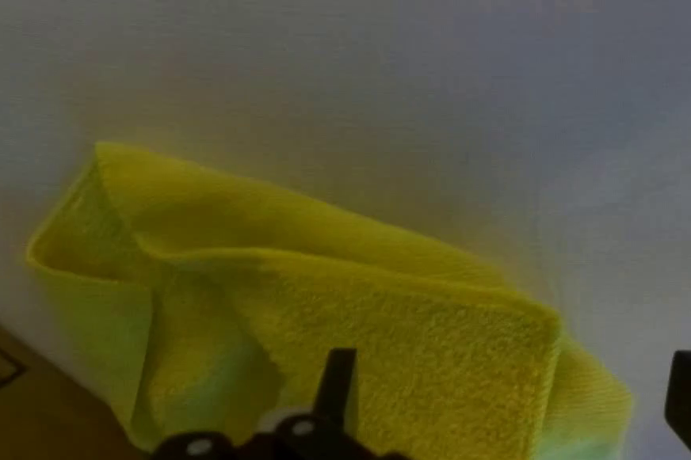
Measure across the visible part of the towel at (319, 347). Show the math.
True span ≈ 26.4 cm
Endpoints: (35, 270), (624, 430)
Apparent span = √((624 − 35)² + (430 − 270)²) = 610 px
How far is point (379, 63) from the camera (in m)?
0.22
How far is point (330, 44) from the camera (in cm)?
22.2
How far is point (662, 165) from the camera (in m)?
0.22
